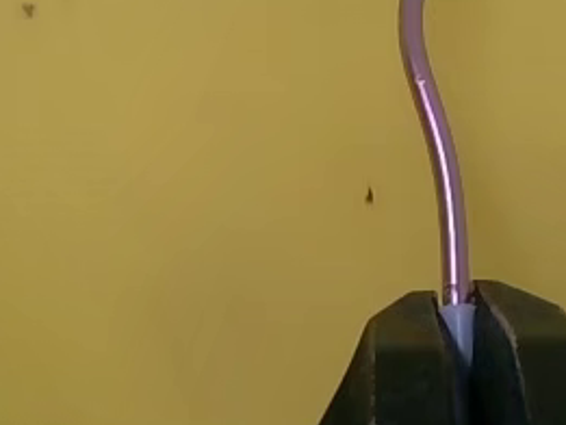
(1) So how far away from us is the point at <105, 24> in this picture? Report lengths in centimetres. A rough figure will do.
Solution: It's roughly 13 cm from the lens.
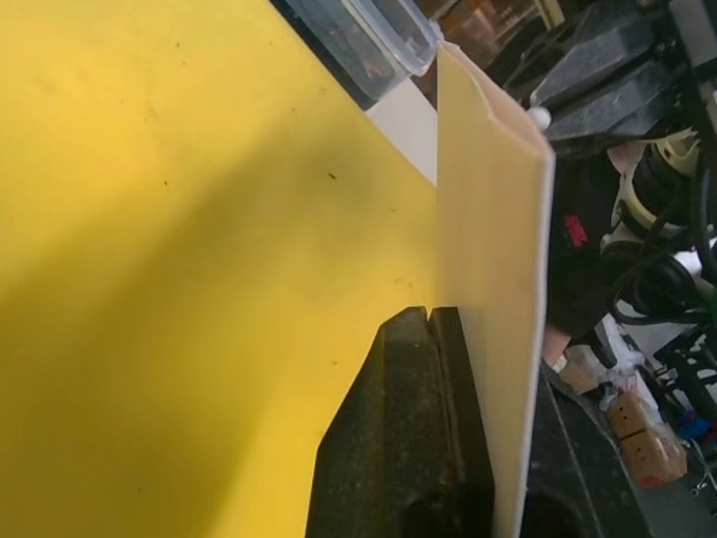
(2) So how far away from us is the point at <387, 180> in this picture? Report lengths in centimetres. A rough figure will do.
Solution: It's roughly 37 cm from the lens.
